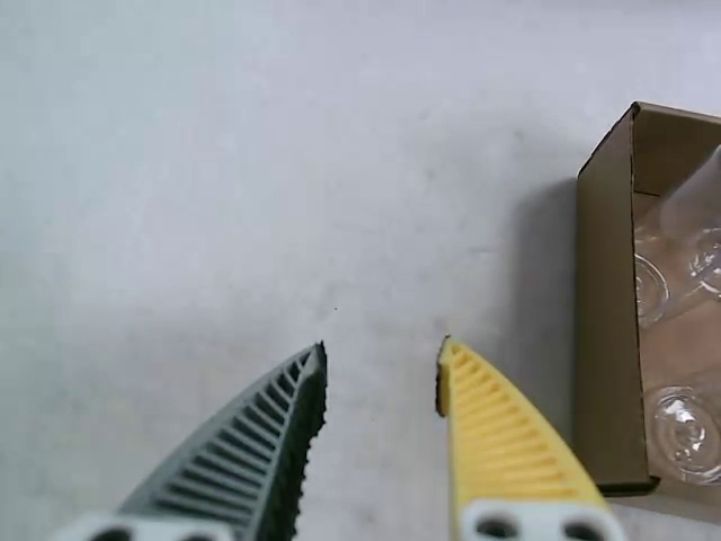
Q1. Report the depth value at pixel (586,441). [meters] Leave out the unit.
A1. 0.191

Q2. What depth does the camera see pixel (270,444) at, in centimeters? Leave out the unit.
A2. 9.6

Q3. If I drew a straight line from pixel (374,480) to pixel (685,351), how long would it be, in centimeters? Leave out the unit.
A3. 14.9

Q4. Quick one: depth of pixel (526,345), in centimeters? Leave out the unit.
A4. 22.1

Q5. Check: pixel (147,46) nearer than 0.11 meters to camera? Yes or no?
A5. no

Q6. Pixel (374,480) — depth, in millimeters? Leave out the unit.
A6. 190

